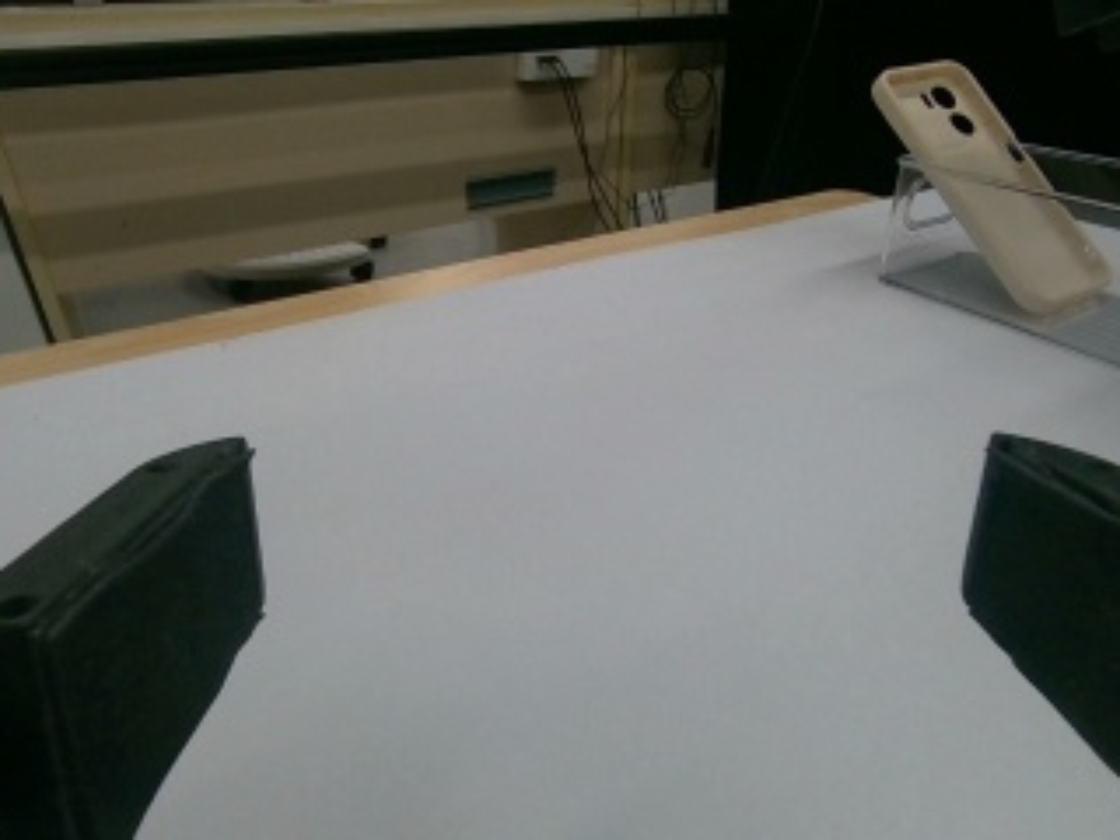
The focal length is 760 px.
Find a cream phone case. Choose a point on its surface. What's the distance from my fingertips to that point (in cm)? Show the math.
Where the fingertips would meet: at (594, 470), depth ≈ 11.4 cm
Cream phone case: at (1044, 260), depth ≈ 42.3 cm
Ahead = object depth - fingertip depth = 42.3 - 11.4 = 30.9 cm
Right of the fingertips ≈ 27.9 cm
Down from the fingertips ≈ -9.7 cm
Straight-line distance = √(ahead² + right² + down²) = √(30.9² + 27.9² + (-9.7)²) = 42.7 cm
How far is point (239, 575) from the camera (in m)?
0.087
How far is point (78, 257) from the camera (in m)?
1.277
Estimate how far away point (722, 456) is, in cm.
30.3
